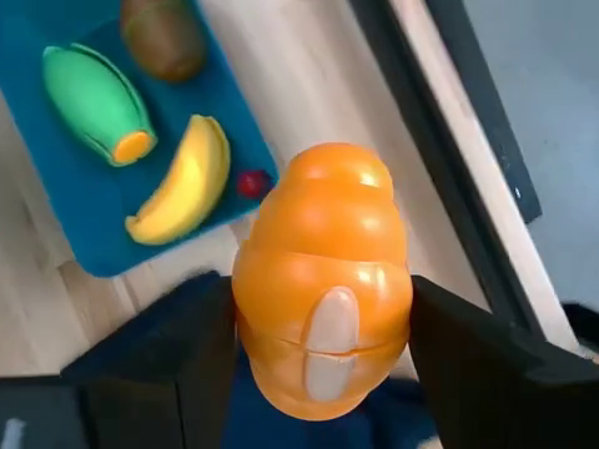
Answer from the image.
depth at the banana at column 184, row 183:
10.0 in
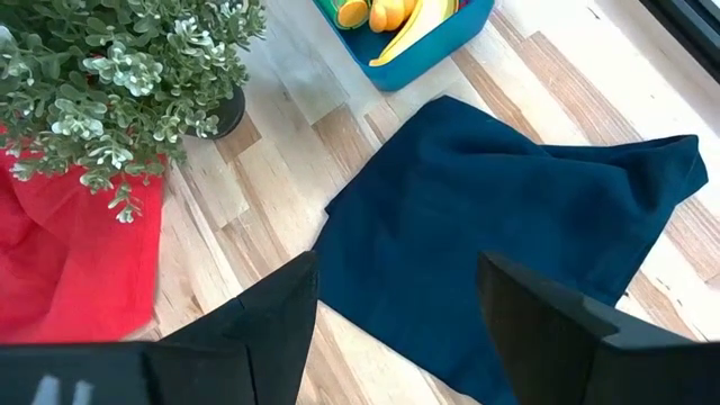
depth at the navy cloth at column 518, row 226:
10.9 in
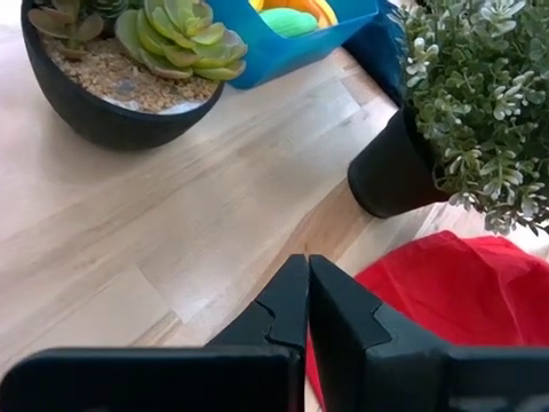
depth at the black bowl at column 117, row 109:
6.8 in
